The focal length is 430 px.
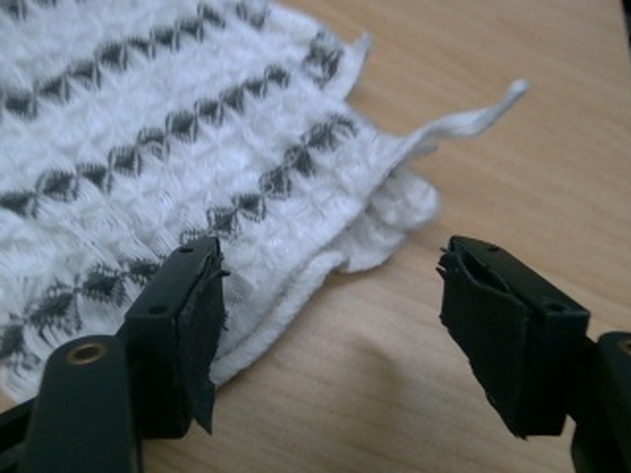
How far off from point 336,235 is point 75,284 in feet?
0.196

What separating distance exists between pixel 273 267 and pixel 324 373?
0.112 ft

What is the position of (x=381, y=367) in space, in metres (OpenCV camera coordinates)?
(0.018, 0.036, 0.117)

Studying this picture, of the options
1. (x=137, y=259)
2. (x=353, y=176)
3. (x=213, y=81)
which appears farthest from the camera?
(x=213, y=81)

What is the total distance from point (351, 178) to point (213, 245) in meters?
0.048

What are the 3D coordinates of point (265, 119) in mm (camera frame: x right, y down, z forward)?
(-16, -37, 136)

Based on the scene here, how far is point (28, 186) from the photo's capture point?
9.7cm

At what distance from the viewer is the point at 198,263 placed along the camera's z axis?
82mm

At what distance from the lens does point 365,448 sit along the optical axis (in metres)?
0.105

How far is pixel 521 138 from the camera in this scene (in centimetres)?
18.7

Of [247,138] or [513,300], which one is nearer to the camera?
[513,300]

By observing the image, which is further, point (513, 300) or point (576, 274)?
point (576, 274)

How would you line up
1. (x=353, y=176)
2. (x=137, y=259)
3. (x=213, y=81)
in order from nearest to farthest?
(x=137, y=259), (x=353, y=176), (x=213, y=81)

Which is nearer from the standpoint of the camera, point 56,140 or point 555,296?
point 555,296

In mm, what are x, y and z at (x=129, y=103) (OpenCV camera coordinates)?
(-57, -41, 128)

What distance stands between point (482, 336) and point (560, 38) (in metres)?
0.235

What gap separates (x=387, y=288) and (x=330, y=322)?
0.86 inches

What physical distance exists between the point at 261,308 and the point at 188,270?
2.1cm

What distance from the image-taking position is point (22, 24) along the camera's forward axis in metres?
0.133

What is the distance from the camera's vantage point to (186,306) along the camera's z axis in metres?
0.069

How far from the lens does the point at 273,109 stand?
14.0 cm

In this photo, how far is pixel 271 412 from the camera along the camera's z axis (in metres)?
0.104

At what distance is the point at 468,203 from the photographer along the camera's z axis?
15.8 centimetres
